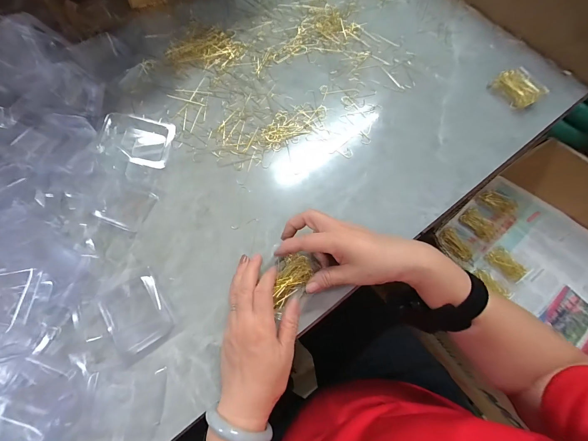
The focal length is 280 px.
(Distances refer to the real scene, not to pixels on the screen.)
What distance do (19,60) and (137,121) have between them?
6.63 inches

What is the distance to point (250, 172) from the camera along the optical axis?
0.395 metres

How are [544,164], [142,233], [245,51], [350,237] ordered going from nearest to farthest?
1. [350,237]
2. [142,233]
3. [245,51]
4. [544,164]

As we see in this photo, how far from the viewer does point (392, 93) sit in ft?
1.481

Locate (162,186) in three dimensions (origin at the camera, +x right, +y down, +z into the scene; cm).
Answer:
(-18.6, -4.8, 39.0)

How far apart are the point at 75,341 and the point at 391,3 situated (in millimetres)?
747

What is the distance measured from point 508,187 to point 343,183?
0.487m

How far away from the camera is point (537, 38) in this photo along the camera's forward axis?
49.1 centimetres

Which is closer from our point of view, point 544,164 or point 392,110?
point 392,110

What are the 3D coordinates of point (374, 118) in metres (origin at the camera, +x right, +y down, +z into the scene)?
(0.126, -0.160, 0.433)

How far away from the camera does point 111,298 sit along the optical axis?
0.332m

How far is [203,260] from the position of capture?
0.351 meters

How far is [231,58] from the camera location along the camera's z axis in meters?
0.473

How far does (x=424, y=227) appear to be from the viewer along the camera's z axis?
0.370 meters

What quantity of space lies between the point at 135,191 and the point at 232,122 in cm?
17.2

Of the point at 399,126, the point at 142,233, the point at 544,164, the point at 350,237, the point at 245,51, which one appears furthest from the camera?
the point at 544,164

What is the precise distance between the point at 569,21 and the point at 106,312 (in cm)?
80.1

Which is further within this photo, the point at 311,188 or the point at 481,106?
the point at 481,106

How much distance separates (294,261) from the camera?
331 millimetres

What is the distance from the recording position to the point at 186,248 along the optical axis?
0.356 m

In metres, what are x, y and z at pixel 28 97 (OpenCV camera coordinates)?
(-0.356, -0.165, 0.372)

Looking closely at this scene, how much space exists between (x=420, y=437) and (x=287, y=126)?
397mm

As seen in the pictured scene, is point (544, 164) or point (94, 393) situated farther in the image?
point (544, 164)
